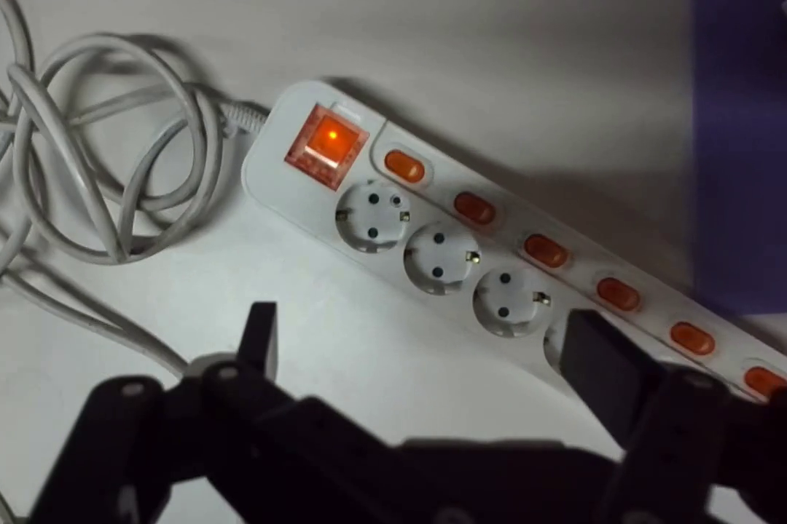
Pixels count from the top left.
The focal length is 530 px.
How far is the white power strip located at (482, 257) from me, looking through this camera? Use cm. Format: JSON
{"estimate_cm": 27.4}
